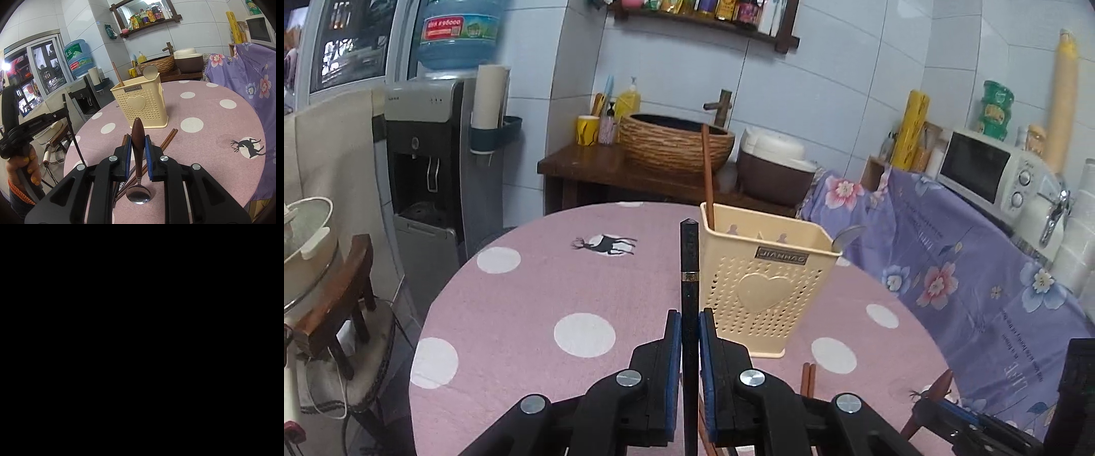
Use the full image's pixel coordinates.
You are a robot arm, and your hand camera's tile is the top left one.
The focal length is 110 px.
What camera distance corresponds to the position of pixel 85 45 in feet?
2.81

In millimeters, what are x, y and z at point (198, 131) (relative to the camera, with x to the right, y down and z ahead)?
(165, 55, 255)

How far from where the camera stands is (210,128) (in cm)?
24.3

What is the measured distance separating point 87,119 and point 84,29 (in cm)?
109.0

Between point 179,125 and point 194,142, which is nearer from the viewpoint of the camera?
point 194,142

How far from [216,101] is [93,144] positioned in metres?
0.50

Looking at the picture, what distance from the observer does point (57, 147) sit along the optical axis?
558mm

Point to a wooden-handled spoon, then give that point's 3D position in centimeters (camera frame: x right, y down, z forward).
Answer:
(138, 138), at (0.0, 2.9, 11.2)

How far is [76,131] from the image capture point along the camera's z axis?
107.0 centimetres

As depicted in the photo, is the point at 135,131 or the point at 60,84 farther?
the point at 60,84

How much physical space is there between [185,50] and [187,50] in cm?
1.7

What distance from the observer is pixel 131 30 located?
0.97 meters

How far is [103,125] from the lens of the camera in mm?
469

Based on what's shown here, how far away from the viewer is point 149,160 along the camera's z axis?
76 mm

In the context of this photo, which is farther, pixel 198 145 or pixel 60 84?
pixel 60 84

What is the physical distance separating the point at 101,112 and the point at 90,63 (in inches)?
26.39

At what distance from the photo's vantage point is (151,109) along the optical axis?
302 mm

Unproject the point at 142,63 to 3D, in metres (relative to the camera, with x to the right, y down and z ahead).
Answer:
(0.048, -0.511, 1.040)
